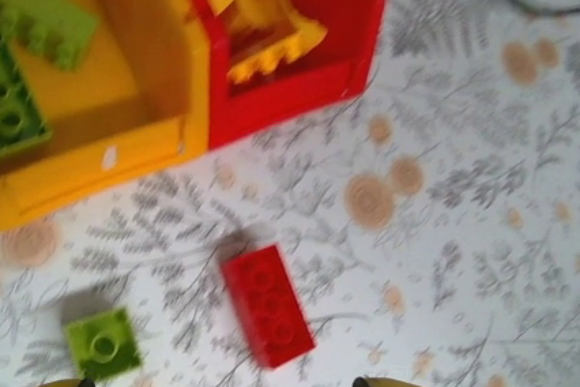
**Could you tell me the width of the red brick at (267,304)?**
3.6 centimeters

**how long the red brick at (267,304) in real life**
6.5 centimeters

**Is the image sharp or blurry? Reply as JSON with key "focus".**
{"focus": "blurry"}

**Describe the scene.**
Colourful toy bricks and two open bins, one yellow-orange and one red, are on a white surface patterned with grey leafy sprigs and tan circles. A red brick and a small green brick lie outside the bins. Green pieces are in the yellow-orange bin, and yellow pieces are in the red one.

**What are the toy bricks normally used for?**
Building things in play

